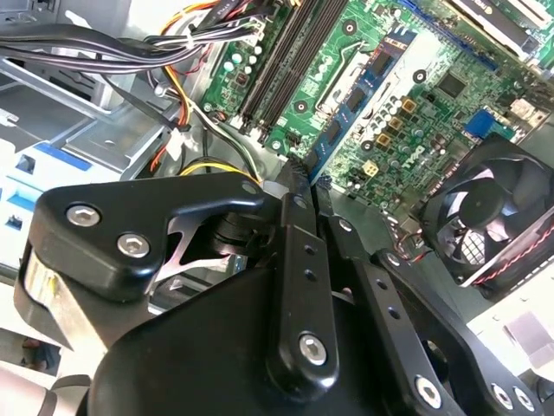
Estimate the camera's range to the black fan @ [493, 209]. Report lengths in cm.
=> 23.7 cm
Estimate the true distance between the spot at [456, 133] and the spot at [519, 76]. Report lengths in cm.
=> 7.3 cm
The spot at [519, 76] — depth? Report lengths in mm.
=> 256 mm
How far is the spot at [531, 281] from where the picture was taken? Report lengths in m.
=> 0.210 m
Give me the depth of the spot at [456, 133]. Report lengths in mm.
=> 321 mm
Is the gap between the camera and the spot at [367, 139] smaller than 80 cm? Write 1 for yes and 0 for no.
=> 1
